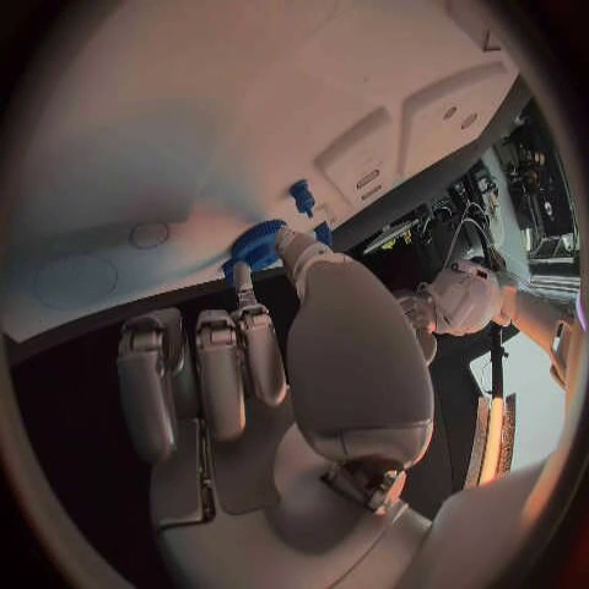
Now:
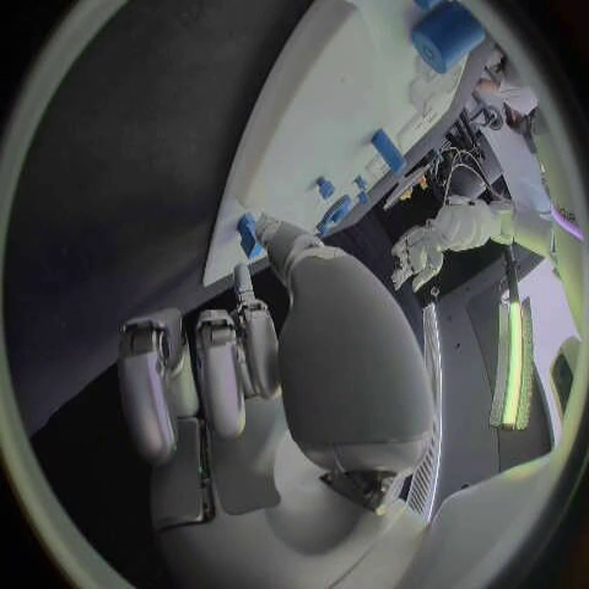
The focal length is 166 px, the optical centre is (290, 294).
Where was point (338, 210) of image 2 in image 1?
[251, 249]
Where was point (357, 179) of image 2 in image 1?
[295, 189]
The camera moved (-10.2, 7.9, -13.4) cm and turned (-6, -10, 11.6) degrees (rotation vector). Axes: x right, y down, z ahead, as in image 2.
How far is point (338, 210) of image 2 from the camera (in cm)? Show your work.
Same point in image 1: (251, 249)
Lens distortion: too large to triangulate
Depth by eye: about 27.5 cm
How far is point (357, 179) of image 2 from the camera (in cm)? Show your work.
Same point in image 1: (295, 189)
Lens distortion: too large to triangulate
Depth by eye: about 23.3 cm
